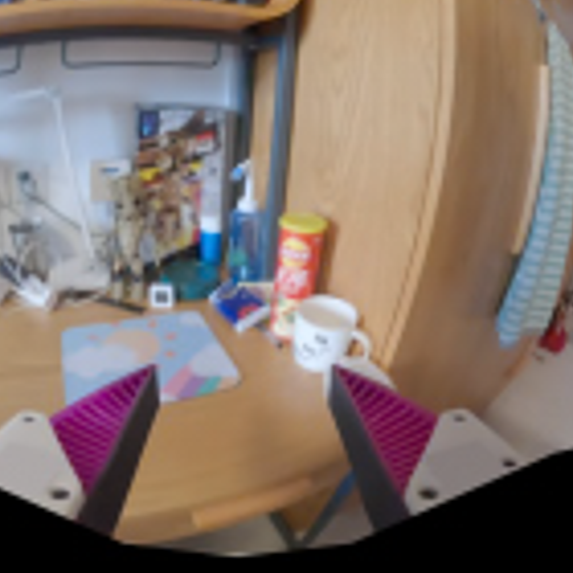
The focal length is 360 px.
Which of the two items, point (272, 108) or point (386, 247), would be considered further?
point (272, 108)

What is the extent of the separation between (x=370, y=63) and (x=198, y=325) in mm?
511

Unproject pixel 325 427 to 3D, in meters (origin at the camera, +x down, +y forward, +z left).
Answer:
(0.196, 0.468, -0.058)

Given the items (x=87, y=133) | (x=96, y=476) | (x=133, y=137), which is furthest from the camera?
(x=133, y=137)

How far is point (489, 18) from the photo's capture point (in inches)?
11.96

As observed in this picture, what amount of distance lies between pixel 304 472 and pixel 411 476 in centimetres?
37.6

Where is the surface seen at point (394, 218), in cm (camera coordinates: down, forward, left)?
(-8.5, 45.7, -14.6)

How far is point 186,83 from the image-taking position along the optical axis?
669 millimetres

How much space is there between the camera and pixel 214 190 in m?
0.753

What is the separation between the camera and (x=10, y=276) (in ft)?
1.715

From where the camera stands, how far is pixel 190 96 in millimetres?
687

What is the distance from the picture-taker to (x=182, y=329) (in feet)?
2.001

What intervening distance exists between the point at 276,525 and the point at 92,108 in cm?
131.5

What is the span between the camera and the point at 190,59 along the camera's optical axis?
63.8 centimetres

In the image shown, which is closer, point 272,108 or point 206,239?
point 272,108

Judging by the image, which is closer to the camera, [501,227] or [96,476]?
[96,476]

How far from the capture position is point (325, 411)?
49.5 centimetres

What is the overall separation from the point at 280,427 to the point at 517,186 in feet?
1.802

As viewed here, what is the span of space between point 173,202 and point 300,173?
28.6cm

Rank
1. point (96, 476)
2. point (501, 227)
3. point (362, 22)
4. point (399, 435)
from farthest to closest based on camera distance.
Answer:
point (501, 227), point (362, 22), point (399, 435), point (96, 476)

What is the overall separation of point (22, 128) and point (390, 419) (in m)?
0.801

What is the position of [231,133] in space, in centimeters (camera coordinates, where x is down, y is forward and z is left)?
(-33.5, 72.8, 11.7)

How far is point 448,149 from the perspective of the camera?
360 mm
